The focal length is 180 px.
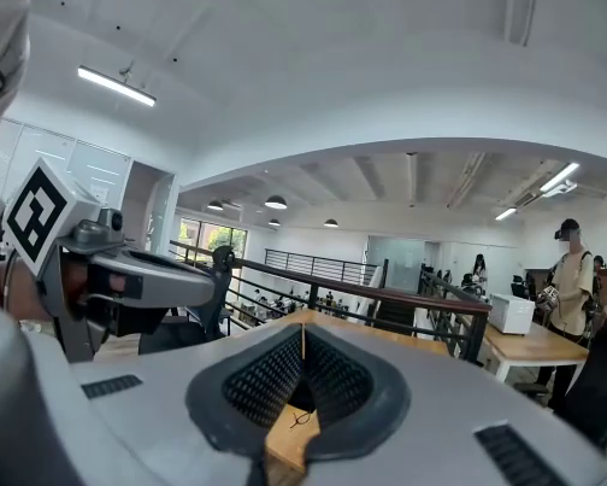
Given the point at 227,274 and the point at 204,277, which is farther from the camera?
the point at 227,274

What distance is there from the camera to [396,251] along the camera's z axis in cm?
598.2

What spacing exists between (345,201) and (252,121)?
4.878m

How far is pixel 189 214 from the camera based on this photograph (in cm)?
515.7

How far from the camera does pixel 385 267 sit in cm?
589.5

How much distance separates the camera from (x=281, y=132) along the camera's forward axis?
5.917ft

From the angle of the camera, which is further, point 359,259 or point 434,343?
point 359,259

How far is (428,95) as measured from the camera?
40.49 inches

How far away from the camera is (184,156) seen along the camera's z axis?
9.567 ft

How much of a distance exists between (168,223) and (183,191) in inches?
29.61

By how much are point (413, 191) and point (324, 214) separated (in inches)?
127.18

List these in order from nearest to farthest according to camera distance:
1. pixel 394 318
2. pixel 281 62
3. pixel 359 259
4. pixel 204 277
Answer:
pixel 204 277 < pixel 281 62 < pixel 394 318 < pixel 359 259

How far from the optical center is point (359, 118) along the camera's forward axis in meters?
1.334

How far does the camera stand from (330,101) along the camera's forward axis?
1520 millimetres

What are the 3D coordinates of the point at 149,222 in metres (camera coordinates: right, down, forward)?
(-3.507, -0.416, 3.419)

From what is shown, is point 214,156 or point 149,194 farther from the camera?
point 149,194

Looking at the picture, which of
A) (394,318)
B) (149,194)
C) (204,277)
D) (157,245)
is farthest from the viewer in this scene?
(394,318)

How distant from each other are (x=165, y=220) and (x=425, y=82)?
13.774ft

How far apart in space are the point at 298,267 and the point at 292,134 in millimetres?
5768

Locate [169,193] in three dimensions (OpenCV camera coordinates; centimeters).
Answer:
(-253.9, -89.5, 289.9)

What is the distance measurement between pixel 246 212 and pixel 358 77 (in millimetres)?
5532

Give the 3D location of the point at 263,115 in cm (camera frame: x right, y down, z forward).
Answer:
(-54.3, -167.4, 203.6)

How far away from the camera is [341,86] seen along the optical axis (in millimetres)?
1476
